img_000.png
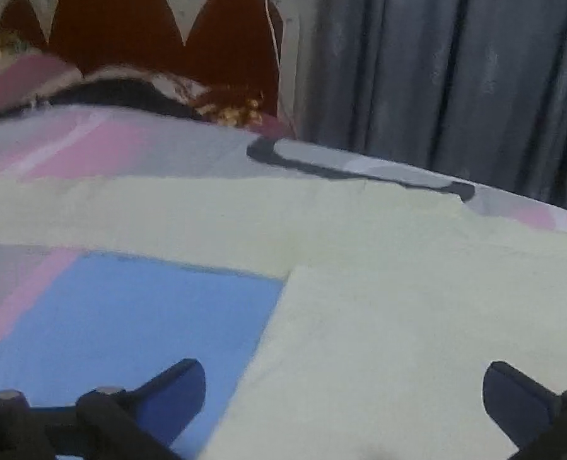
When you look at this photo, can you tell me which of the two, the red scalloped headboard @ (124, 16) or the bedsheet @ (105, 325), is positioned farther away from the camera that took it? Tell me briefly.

Probably the red scalloped headboard.

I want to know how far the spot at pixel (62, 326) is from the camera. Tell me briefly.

I'd say 28.4 centimeters.

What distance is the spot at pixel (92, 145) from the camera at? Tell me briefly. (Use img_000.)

I'd estimate 49.4 centimeters.

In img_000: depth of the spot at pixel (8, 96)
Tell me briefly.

Approximately 115.7 centimeters.

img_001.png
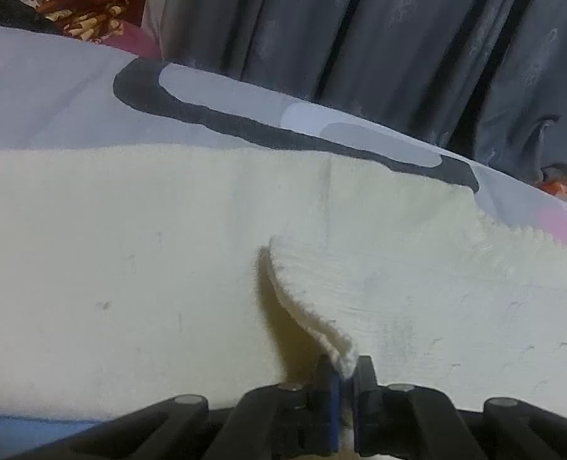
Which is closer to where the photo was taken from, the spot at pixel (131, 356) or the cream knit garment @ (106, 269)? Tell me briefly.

The spot at pixel (131, 356) is nearer.

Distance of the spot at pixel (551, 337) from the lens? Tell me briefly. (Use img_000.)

28.3 centimeters or so.

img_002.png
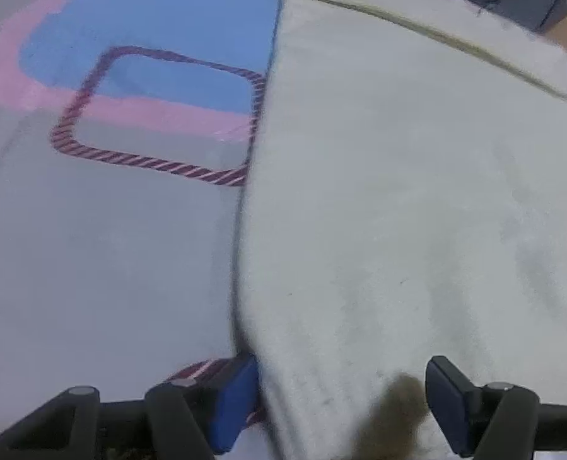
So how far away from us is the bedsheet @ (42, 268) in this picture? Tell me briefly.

Depth: 16.3 centimeters.

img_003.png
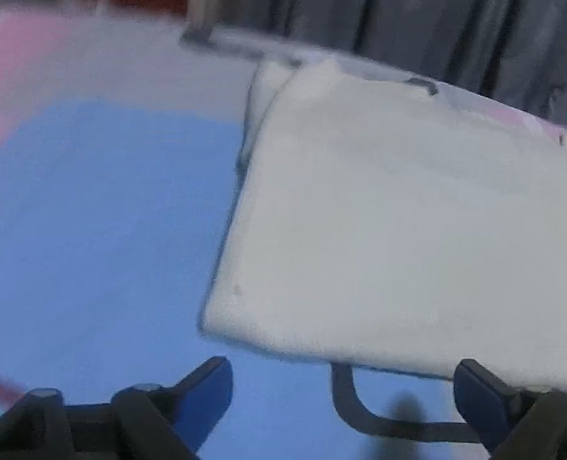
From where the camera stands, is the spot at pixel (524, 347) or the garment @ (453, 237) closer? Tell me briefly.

The closer one is the spot at pixel (524, 347).

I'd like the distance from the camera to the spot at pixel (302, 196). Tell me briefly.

I'd say 24.2 centimeters.

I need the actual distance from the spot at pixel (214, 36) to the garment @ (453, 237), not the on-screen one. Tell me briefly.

Looks like 31.3 centimeters.

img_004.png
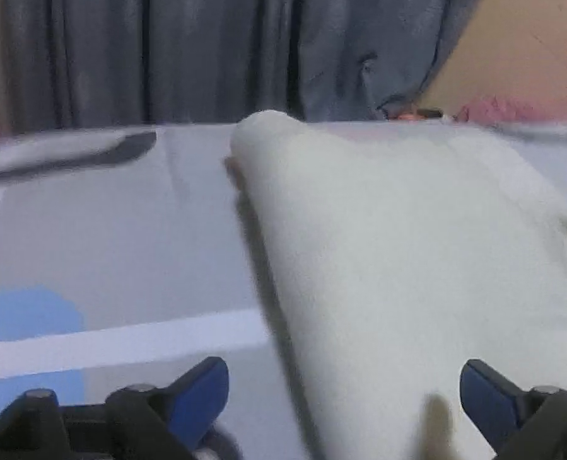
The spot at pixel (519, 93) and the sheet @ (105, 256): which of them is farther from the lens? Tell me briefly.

That would be the spot at pixel (519, 93).

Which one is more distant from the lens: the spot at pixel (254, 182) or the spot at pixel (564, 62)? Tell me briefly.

The spot at pixel (564, 62), by depth.

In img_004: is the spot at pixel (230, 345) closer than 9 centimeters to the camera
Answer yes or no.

No

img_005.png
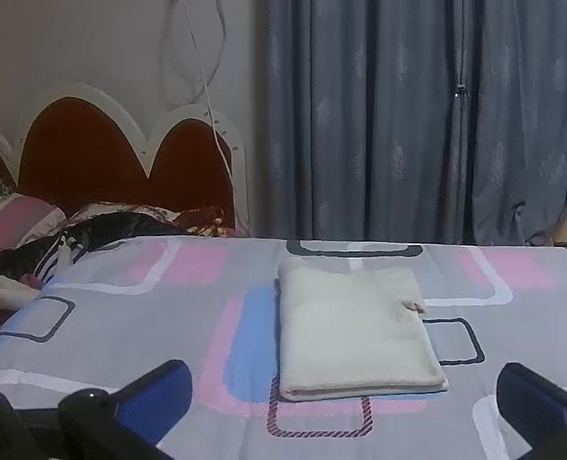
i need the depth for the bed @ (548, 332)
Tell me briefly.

Roughly 54.3 centimeters from the viewpoint.

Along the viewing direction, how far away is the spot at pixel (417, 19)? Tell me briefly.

It's about 145.8 centimeters away.

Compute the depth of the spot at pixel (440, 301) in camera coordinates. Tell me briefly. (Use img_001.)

Looks like 20.0 centimeters.

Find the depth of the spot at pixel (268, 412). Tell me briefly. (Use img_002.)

It's about 15.0 centimeters away.

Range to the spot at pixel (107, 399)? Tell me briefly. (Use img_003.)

I'd say 14.7 centimeters.

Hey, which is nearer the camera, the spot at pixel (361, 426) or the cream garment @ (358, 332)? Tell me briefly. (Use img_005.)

Going with the spot at pixel (361, 426).

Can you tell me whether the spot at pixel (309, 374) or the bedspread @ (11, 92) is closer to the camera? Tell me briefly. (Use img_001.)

The spot at pixel (309, 374), by the look of it.

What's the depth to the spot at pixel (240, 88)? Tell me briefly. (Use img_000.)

I'd say 139.2 centimeters.

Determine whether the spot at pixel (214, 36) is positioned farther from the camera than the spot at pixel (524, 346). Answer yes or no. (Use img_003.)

Yes

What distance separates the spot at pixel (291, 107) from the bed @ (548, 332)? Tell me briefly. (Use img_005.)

Somewhere around 123.4 centimeters.

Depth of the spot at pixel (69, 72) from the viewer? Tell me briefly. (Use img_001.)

Roughly 26.9 centimeters.

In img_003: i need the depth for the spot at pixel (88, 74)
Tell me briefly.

Estimated at 32.3 centimeters.

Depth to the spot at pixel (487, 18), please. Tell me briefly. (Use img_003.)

That's 107.0 centimeters.

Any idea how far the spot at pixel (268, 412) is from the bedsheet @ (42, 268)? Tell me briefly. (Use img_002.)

Roughly 10.0 centimeters.

